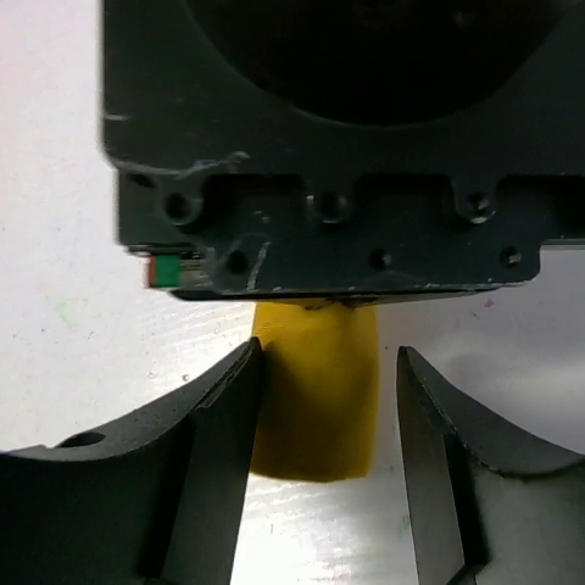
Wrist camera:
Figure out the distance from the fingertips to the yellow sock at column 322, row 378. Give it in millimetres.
10 millimetres away.

